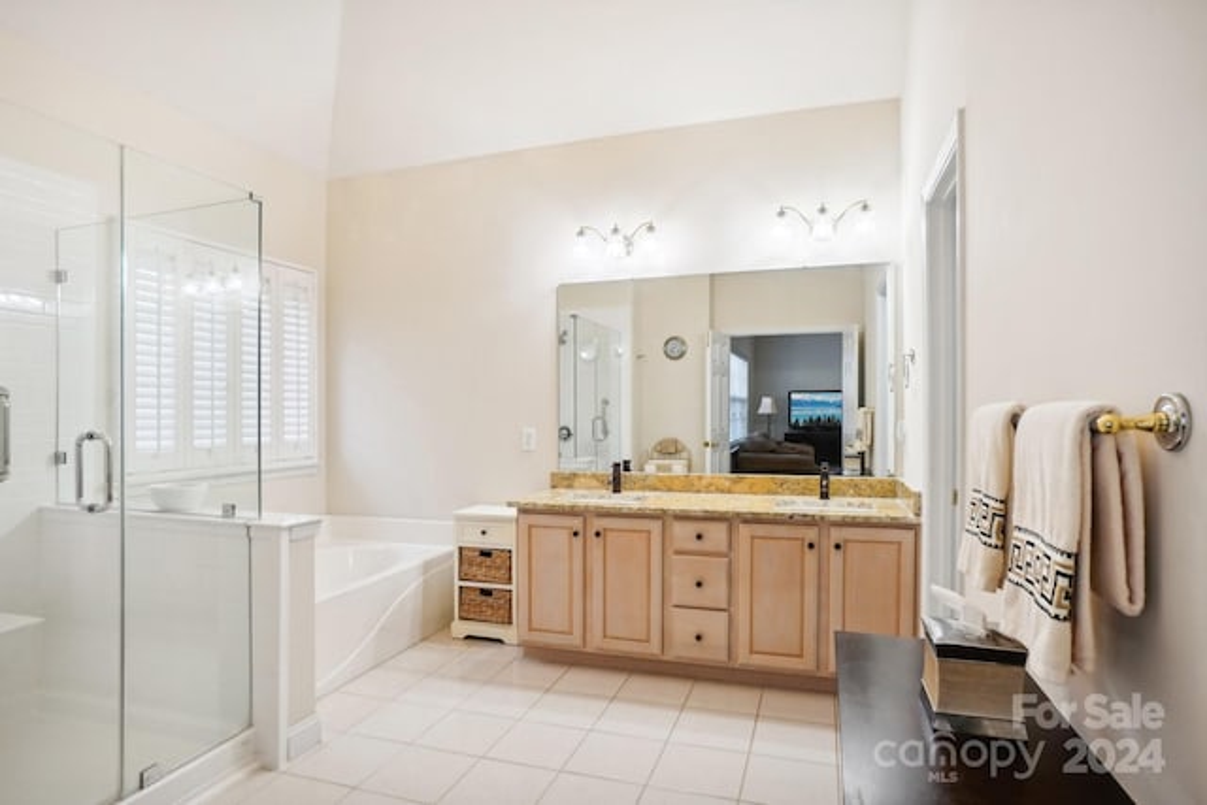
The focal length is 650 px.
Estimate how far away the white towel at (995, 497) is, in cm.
125.1
